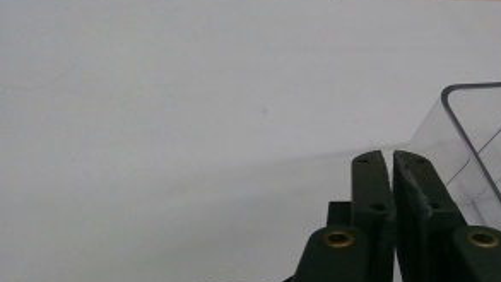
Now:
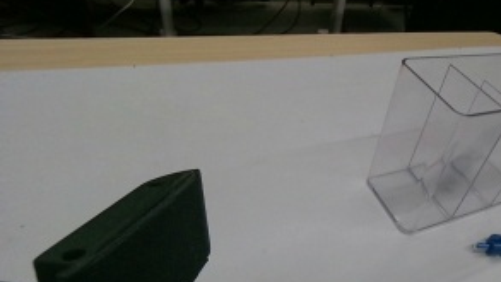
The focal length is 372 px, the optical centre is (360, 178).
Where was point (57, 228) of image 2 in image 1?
out of view
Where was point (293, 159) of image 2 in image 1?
[235, 188]
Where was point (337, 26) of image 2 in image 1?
out of view
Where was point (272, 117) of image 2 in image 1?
[219, 99]
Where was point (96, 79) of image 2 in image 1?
out of view
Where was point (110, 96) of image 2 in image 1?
out of view
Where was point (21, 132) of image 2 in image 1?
out of view
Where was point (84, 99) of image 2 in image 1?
out of view
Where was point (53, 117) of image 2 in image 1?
out of view
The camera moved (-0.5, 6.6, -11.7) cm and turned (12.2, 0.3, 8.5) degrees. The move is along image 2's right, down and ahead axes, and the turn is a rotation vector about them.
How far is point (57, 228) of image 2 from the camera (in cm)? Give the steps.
Match in image 1: out of view, so can't triangulate
Depth by eye ≈ 20.8 cm
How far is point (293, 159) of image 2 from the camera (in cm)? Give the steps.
Match in image 1: (235, 188)
Lens distortion: small
With the camera's turn undone = (235, 188) rotated by (-12.2, -0.3, -8.5) degrees = (237, 288)
Parallax in y = 288 − 159 = 129 px
Pixels from centre = 288 − 178 = 110 px
Depth = (focal length × move down − pixels from centre × move ahead) ÷ parallax = (372 × 6.6 − 110 × (-11.7)) ÷ 129 = (2455.2 − (-1287)) ÷ 129 = 3742.2 ÷ 129 = 29.0 cm
